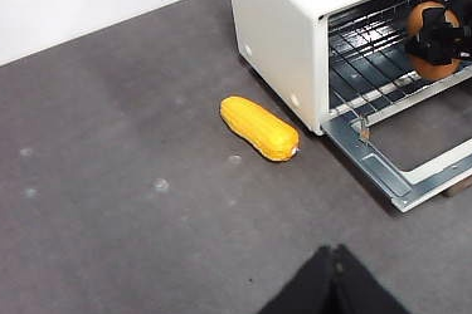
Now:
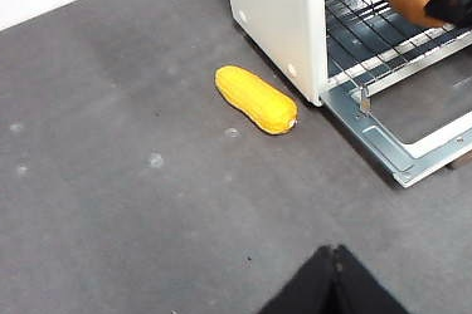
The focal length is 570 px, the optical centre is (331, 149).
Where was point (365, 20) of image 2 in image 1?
[365, 56]
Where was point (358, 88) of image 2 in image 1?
[358, 118]
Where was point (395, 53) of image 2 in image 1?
[394, 86]
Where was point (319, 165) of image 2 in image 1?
[319, 191]
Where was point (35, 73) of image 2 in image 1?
[46, 101]
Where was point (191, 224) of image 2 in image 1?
[195, 246]
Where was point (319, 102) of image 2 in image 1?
[320, 131]
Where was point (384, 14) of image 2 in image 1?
[383, 50]
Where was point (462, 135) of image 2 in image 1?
[457, 163]
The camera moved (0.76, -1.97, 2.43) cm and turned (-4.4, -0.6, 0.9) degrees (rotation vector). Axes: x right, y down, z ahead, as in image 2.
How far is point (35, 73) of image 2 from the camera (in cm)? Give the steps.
Match in image 1: (46, 101)
Lens distortion: small
Corrected for the turn = (46, 101) rotated by (4.4, 0.6, -0.9) degrees = (50, 61)
Disparity in x = 50 − 35 = 15 px
Pixels from centre = 50 − 331 = -281 px
Depth = (focal length × move right − pixels from centre × move ahead) / disparity = (570 × 0.76 − (-281) × 2.43) / 15 = (433.2 − (-682.83)) / 15 = 1116.03 / 15 = 74.4 cm
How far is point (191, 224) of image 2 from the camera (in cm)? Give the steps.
Match in image 1: (195, 246)
Lens distortion: small
Corrected for the turn = (195, 246) rotated by (4.4, 0.6, -0.9) degrees = (204, 203)
Disparity in y = 203 − 224 = -21 px
Pixels from centre = 203 − 149 = 54 px
Depth = (focal length × move down − pixels from centre × move ahead) / disparity = (570 × (-1.97) − 54 × 2.43) / (-21) = (-1122.9 − 131.22) / (-21) = -1254.12 / (-21) = 59.7 cm
